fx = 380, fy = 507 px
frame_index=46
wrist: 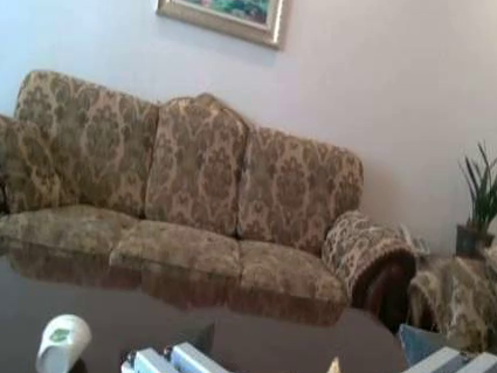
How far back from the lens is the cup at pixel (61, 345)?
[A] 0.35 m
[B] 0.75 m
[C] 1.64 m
[B] 0.75 m
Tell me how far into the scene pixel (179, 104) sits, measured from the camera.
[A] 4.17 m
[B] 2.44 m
[B] 2.44 m
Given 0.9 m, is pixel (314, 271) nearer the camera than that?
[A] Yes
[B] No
[B] No
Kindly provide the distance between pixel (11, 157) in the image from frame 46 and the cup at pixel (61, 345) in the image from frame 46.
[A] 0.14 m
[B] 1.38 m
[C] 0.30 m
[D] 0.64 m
[B] 1.38 m
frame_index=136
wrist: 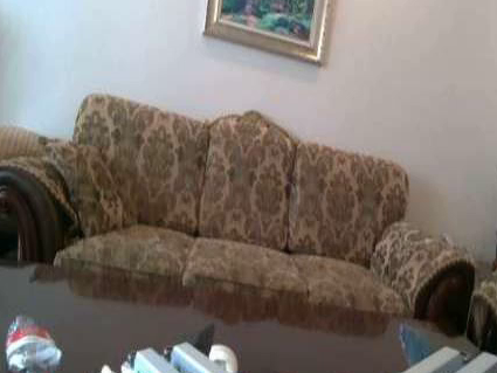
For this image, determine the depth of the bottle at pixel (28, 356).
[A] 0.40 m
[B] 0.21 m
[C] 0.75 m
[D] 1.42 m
[C] 0.75 m
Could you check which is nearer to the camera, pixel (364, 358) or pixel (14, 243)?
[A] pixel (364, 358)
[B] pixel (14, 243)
[A] pixel (364, 358)
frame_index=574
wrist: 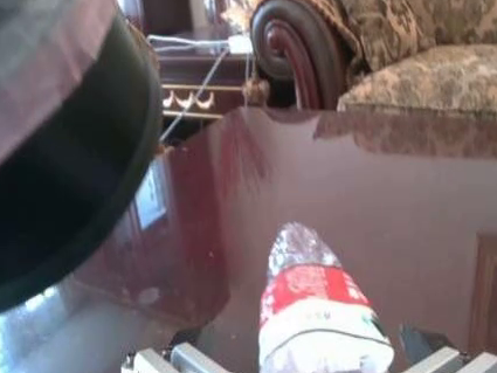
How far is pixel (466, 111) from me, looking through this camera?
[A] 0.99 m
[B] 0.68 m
[A] 0.99 m
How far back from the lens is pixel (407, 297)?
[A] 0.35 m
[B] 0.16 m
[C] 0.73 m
[A] 0.35 m
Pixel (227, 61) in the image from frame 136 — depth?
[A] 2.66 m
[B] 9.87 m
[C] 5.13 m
[A] 2.66 m
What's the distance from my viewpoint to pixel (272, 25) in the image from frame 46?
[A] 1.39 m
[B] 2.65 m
[B] 2.65 m
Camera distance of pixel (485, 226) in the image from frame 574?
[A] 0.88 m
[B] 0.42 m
[B] 0.42 m
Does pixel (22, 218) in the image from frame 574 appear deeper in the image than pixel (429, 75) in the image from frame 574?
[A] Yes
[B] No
[B] No
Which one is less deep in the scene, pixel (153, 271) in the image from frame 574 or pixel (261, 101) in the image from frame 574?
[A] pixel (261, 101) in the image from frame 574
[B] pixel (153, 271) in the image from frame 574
[B] pixel (153, 271) in the image from frame 574
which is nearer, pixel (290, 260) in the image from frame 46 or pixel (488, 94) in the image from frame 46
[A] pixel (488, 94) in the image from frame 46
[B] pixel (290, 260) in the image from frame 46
[B] pixel (290, 260) in the image from frame 46
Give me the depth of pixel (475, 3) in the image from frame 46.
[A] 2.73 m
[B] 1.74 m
[A] 2.73 m
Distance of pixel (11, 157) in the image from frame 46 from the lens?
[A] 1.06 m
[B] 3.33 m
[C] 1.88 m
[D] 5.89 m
[C] 1.88 m
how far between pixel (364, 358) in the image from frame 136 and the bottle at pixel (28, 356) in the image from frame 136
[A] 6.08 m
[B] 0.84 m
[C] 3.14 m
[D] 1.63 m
[B] 0.84 m
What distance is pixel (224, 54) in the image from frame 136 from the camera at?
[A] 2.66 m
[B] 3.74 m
[A] 2.66 m
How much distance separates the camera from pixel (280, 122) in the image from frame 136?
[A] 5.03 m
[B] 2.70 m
[B] 2.70 m
